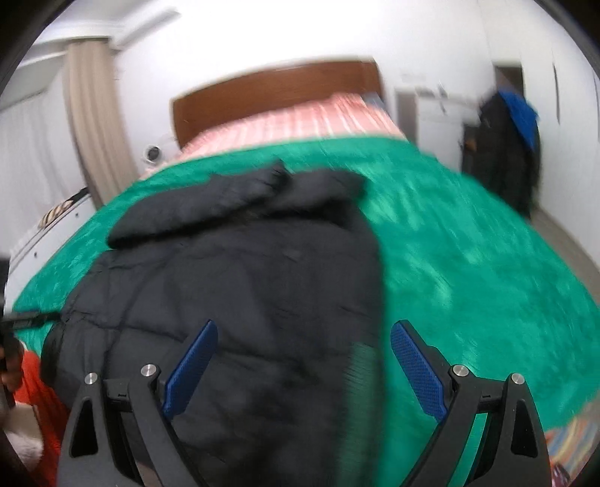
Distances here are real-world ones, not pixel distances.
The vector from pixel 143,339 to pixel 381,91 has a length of 2.04 metres.
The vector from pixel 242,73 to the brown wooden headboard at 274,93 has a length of 0.36 metres.
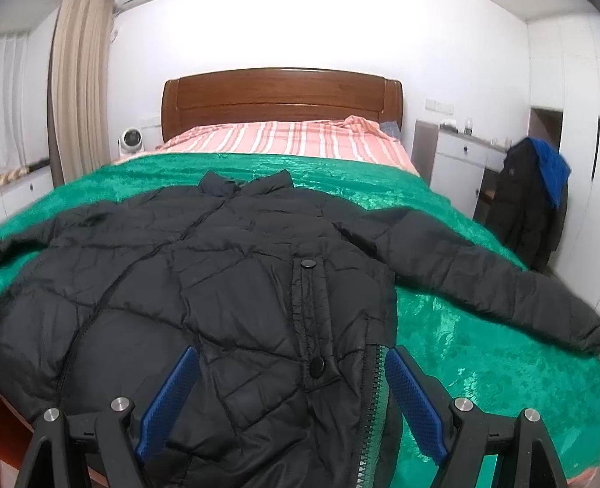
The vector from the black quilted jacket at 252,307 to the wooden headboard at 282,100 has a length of 1.89 metres.
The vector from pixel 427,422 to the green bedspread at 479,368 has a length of 0.20 metres.
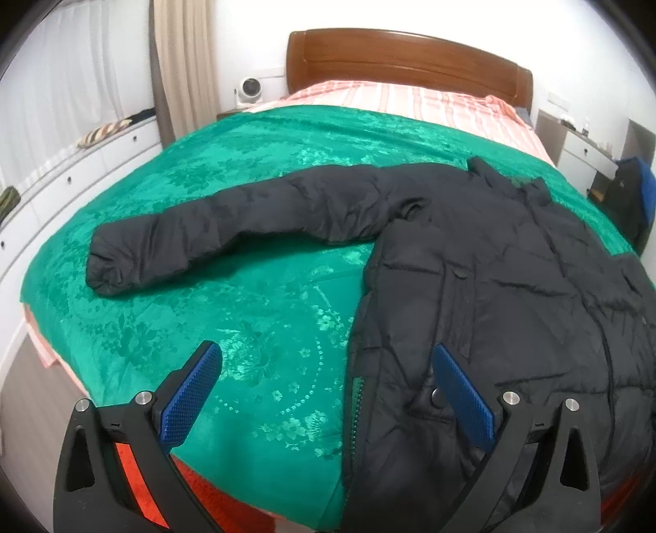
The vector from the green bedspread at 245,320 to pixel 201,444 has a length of 0.10 metres.
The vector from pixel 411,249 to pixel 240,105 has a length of 1.99 metres.
